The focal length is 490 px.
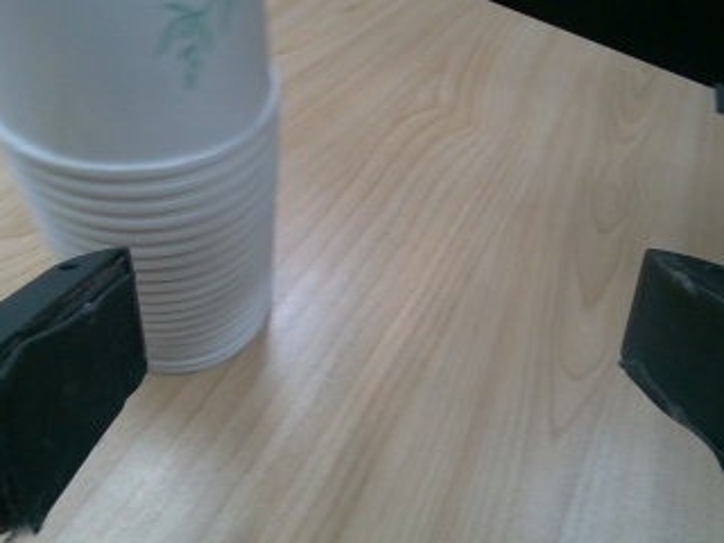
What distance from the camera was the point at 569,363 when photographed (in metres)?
0.21

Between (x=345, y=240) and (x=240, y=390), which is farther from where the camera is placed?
(x=345, y=240)

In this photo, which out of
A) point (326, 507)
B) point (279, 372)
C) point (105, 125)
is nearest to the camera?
point (105, 125)

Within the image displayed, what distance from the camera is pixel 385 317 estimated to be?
21.2 cm

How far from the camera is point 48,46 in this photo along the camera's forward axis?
86 millimetres

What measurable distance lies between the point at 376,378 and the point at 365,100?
191mm

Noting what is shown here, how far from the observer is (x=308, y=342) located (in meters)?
0.20

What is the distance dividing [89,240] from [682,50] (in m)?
0.51

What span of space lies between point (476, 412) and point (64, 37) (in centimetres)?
17.4

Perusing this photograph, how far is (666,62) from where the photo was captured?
441 millimetres

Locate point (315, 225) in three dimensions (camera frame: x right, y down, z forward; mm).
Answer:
(-23, -23, 239)

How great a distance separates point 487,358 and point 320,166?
13.4 cm

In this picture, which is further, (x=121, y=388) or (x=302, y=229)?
(x=302, y=229)

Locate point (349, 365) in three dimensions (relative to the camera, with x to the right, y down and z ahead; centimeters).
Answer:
(-0.5, 3.7, 19.5)

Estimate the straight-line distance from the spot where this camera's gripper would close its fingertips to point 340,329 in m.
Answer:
0.10

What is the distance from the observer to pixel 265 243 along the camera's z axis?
0.528ft

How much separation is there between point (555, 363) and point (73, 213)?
0.19m

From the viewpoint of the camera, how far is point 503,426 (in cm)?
19.0

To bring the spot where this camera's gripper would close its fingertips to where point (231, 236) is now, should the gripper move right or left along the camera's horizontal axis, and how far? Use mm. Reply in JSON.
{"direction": "left", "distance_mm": 44}

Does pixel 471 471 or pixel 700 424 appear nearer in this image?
pixel 700 424

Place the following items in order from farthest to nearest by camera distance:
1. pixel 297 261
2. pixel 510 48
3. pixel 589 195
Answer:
pixel 510 48 > pixel 589 195 > pixel 297 261

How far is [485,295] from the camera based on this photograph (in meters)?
0.23

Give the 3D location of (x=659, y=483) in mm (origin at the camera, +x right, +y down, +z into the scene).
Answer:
(113, 80, 187)

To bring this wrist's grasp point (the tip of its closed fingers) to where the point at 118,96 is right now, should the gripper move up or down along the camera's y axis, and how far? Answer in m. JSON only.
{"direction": "up", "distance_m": 0.040}

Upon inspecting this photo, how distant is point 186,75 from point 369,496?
140mm

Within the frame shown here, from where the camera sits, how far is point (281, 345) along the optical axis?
0.640 feet

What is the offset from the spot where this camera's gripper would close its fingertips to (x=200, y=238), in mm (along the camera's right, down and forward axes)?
(-50, -15, 14)
